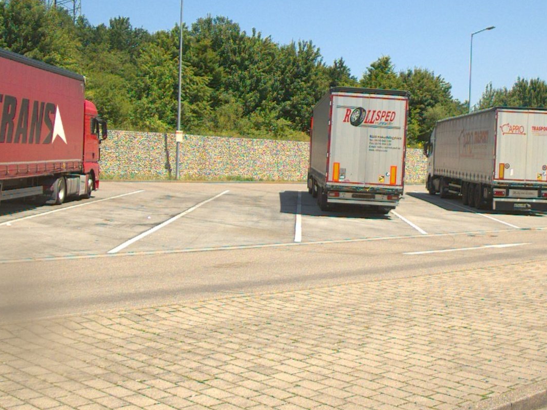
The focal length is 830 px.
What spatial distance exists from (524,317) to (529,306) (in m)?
0.81

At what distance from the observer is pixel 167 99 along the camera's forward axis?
51.0 meters

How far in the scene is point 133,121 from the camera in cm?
5045

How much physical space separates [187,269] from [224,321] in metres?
5.25

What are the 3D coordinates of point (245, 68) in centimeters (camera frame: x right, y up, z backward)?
(-192, 911, -5758)

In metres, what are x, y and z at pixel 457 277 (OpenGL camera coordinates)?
(2.53, -0.96, -11.24)

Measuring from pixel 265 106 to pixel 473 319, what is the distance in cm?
4976

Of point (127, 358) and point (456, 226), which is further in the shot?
point (456, 226)

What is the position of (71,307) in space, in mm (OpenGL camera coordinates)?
(-2177, -1056, -9108)

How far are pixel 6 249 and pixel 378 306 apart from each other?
8.99 metres

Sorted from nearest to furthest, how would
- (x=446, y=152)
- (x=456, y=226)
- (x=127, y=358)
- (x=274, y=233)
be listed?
1. (x=127, y=358)
2. (x=274, y=233)
3. (x=456, y=226)
4. (x=446, y=152)

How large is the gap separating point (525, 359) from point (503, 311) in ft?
6.80

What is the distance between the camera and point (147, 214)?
952 inches

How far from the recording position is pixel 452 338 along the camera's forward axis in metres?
7.29

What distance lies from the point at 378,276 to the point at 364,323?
4.19 m

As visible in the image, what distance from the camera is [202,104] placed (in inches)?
2093

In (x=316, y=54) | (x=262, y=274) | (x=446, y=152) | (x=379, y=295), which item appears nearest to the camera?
(x=379, y=295)

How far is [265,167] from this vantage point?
176ft

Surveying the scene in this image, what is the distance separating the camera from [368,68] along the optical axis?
70338mm

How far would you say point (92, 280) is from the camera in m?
11.5

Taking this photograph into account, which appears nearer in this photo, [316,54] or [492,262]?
[492,262]

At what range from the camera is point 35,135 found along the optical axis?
76.2 feet

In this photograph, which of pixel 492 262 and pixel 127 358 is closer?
pixel 127 358
